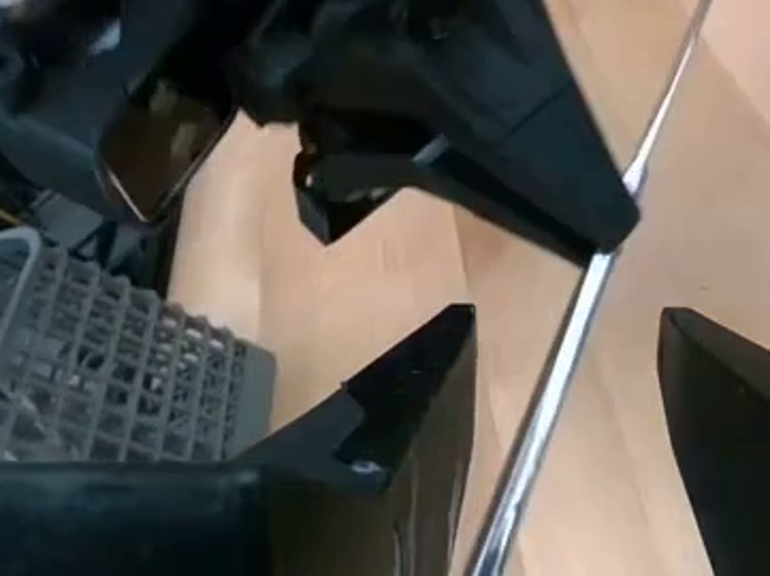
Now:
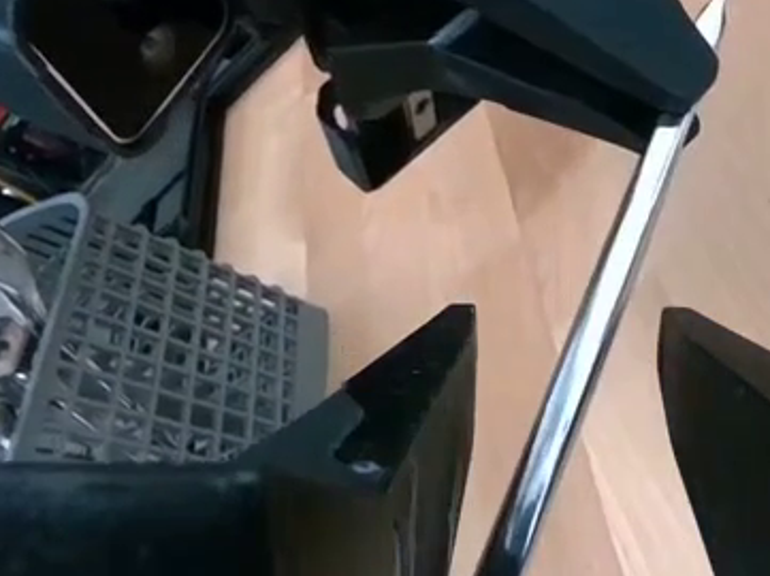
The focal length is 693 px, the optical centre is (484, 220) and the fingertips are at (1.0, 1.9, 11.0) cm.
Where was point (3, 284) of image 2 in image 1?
out of view
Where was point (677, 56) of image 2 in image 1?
[610, 210]
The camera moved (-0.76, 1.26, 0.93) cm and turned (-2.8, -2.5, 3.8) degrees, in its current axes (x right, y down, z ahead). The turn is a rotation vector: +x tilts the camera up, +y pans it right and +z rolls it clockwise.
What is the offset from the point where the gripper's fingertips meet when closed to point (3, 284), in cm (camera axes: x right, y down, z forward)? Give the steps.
In image 1: out of view, so can't triangulate
Estimated depth ≈ 23.9 cm
Right of the camera ≈ -16.8 cm
Down from the camera ≈ 2.2 cm
From the fingertips = (right, down, depth) - fingertips = (-16.8, 2.2, 23.9) - (1.0, 1.9, 11.0) = (-17.8, 0.3, 12.9) cm
Would the fingertips close on that exact spot? no
